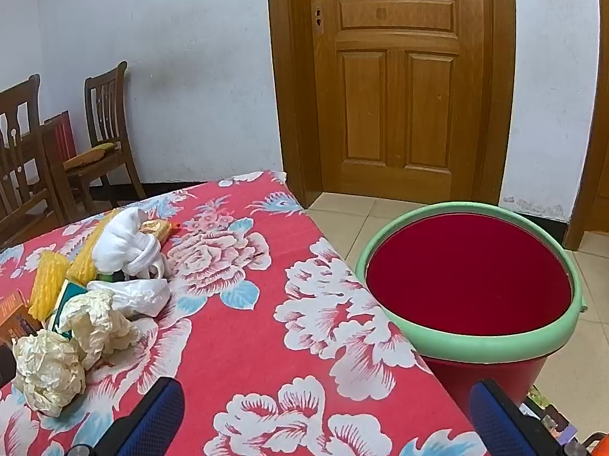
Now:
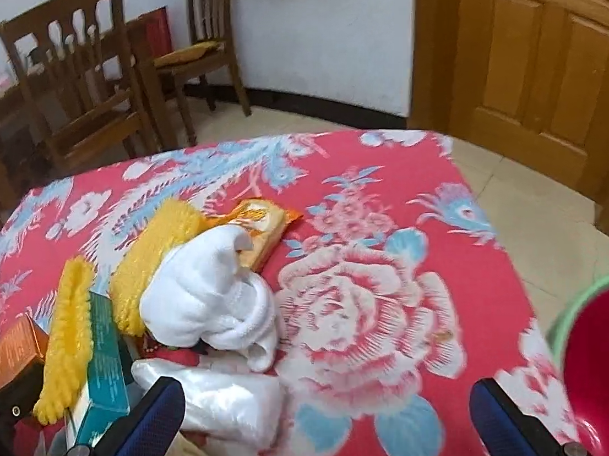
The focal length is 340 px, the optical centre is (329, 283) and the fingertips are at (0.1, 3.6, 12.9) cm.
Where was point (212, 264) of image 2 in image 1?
[128, 220]
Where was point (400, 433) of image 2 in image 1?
[234, 296]
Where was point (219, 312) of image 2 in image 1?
[132, 245]
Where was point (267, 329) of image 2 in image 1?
[157, 254]
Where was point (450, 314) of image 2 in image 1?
[264, 246]
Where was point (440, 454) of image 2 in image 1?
[258, 300]
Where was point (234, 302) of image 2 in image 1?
[139, 240]
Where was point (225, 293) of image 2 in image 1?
[134, 234]
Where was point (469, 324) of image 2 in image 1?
[276, 247]
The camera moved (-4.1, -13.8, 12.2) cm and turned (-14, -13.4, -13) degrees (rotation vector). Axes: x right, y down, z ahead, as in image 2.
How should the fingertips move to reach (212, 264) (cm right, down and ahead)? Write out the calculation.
Same point in image 1: (128, 220)
Lens distortion: too large to triangulate
Depth ~ 13.2 cm
Right of the camera ~ -4.8 cm
Down from the camera ~ -0.8 cm
From the fingertips = (right, down, depth) - fingertips = (-4.8, -0.8, 13.2) - (0.1, 3.6, 12.9) = (-4.9, -4.4, 0.3) cm
Is that point where the fingertips would close? no
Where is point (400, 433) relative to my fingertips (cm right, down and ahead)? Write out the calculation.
Same point in image 1: (234, 296)
Lens distortion: large, but it mostly cancels out here
With the camera's turn undone = (234, 296) rotated by (14, 13.4, 13) degrees = (323, 201)
Disparity in y = 201 - 433 = -232 px
Pixels from centre = 201 - 283 = -82 px
Depth = (focal length * move down - pixels from centre * move ahead) / disparity = (340 * (-13.8) - (-82) * 12.2) / (-232) = (-4692 - (-1000.4)) / (-232) = -3691.6 / (-232) = 15.9 cm
Right of the camera ~ 3.6 cm
Down from the camera ~ 7.7 cm
From the fingertips = (right, down, depth) - fingertips = (3.6, 7.7, 15.9) - (0.1, 3.6, 12.9) = (3.5, 4.1, 3.0) cm
Is that point where the fingertips would close? no
